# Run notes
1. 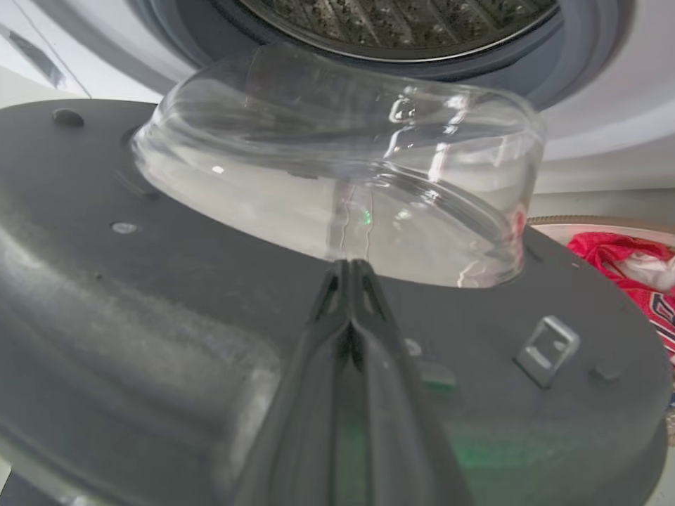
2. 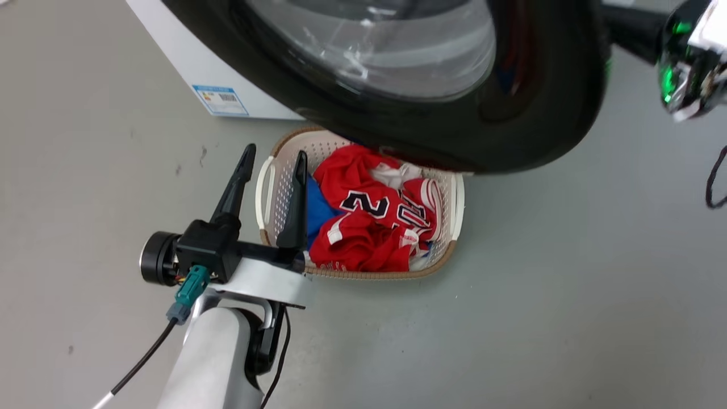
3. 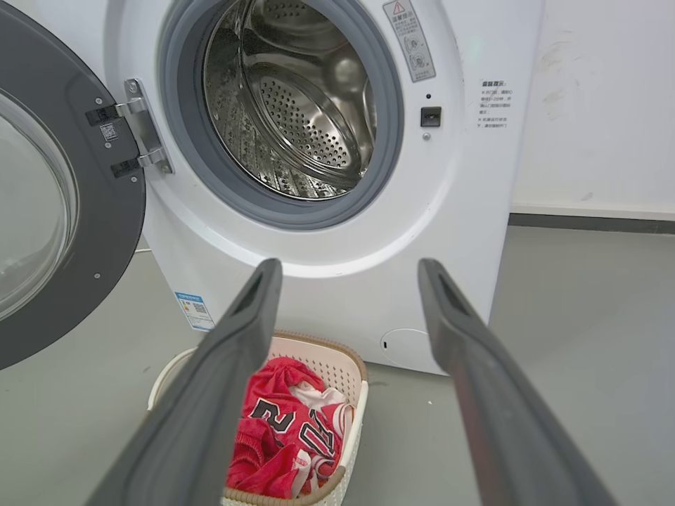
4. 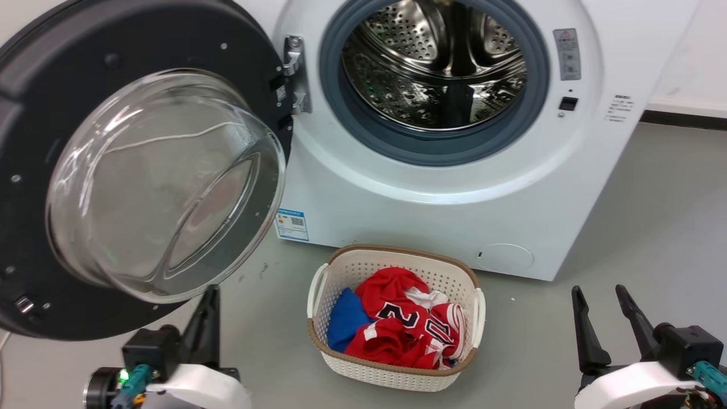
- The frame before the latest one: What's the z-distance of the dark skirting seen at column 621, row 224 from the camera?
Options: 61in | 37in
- 37in
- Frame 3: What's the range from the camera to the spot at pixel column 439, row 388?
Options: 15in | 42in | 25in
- 25in
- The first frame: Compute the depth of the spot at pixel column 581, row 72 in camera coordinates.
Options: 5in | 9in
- 9in
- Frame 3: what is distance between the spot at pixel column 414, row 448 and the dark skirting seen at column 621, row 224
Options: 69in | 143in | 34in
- 34in
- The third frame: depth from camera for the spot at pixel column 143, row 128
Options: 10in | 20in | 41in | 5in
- 20in
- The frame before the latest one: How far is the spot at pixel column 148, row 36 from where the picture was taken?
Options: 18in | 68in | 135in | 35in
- 18in
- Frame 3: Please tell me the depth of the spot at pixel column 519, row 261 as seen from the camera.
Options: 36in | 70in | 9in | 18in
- 36in
